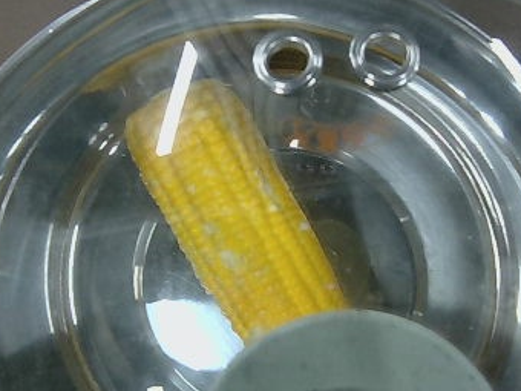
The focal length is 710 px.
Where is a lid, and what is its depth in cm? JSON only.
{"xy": [81, 284], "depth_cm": 27.0}
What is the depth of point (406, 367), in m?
0.156
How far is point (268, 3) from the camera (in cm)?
22.8
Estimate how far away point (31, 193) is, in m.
0.250
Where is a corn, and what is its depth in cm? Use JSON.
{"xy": [241, 227], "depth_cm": 26.0}
